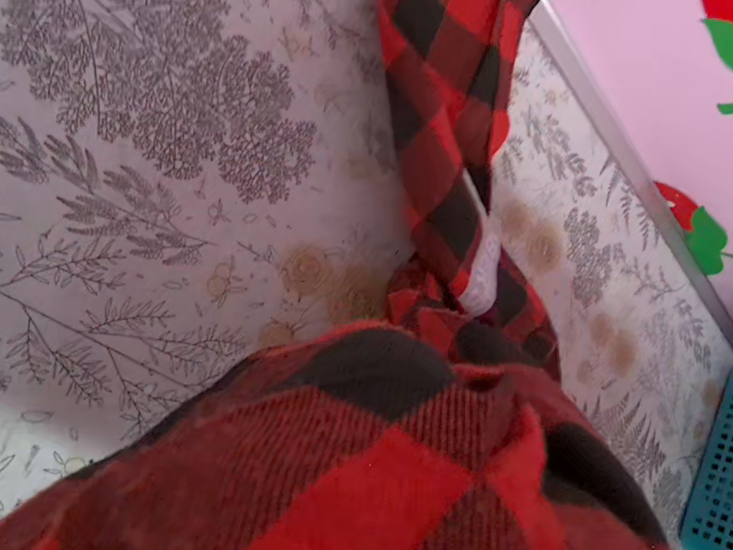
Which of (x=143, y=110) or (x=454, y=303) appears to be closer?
(x=143, y=110)

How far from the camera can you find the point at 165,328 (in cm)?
34.7

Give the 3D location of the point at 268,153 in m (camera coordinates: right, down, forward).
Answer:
(-0.052, -0.064, 0.362)

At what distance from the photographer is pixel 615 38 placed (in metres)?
0.44

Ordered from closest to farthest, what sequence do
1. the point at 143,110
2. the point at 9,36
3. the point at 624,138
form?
the point at 9,36 < the point at 143,110 < the point at 624,138

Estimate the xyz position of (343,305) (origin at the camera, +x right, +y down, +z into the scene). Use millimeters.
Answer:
(-10, 16, 399)

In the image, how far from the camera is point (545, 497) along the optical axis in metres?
0.09

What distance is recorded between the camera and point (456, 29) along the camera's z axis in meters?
0.38

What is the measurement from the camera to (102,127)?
32.0 centimetres

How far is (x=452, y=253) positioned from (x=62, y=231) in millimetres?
188

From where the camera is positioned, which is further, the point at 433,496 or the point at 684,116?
the point at 684,116

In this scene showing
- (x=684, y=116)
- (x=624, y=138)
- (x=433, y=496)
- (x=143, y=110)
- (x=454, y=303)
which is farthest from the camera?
(x=624, y=138)

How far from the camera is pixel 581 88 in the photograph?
1.609 ft

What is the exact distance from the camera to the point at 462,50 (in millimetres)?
385

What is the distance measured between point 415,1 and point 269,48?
0.295 ft

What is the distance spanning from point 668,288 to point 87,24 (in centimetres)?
52.3

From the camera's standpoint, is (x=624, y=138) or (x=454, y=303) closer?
(x=454, y=303)

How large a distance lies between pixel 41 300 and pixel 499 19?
294mm

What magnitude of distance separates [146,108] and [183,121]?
0.71 inches

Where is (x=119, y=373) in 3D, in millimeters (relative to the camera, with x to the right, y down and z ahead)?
(-114, 41, 340)

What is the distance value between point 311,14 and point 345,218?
0.372ft

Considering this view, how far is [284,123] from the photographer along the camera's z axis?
36.5 centimetres

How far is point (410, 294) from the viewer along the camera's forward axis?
379 millimetres
